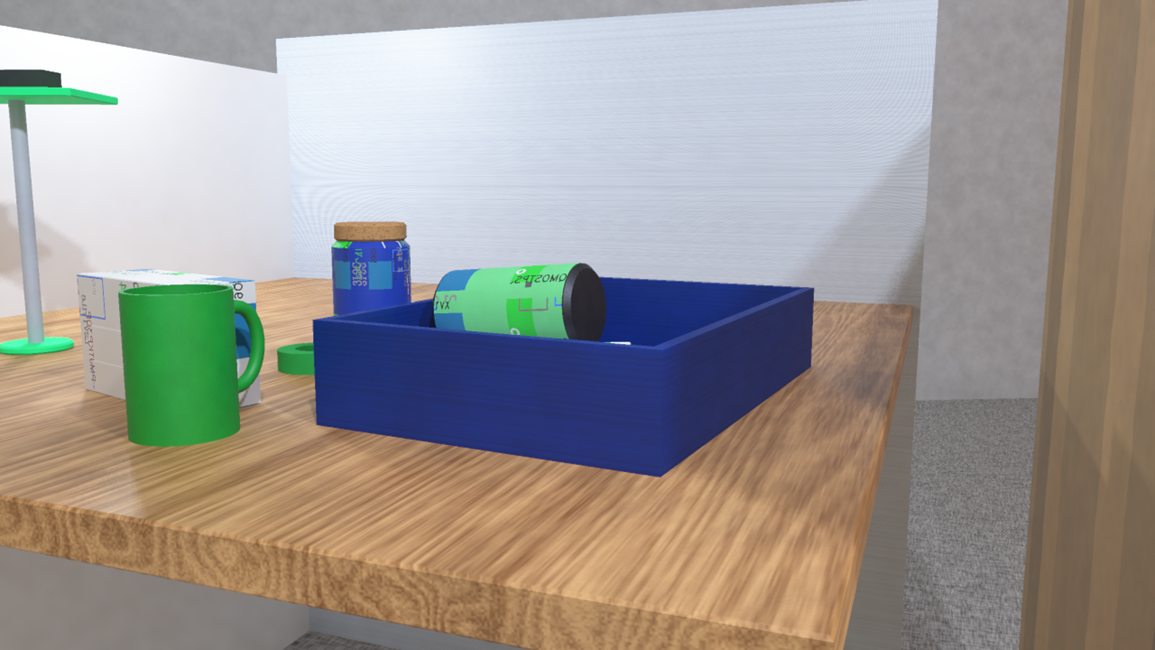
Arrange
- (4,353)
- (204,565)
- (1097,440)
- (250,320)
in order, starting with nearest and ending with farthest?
(204,565) → (250,320) → (1097,440) → (4,353)

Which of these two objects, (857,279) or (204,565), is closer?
(204,565)

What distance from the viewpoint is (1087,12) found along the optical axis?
1057mm

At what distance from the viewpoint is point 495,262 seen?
1.573 metres

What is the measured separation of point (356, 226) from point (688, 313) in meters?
0.333

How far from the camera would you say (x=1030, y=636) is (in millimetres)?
1236

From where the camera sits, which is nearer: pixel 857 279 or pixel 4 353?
pixel 4 353

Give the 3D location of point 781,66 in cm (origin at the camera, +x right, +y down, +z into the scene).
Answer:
(29.9, -37.8, 136.3)

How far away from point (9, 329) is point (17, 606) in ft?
1.314

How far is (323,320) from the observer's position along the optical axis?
0.641 meters

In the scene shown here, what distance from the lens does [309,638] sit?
5.885ft

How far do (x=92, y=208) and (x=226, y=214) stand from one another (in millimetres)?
263

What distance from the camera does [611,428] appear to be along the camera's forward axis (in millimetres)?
551

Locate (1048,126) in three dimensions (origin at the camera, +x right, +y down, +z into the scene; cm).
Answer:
(187.9, -78.9, 371.4)

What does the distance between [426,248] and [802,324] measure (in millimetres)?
920

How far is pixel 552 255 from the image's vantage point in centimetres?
153.4

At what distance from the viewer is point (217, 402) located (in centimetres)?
61.4
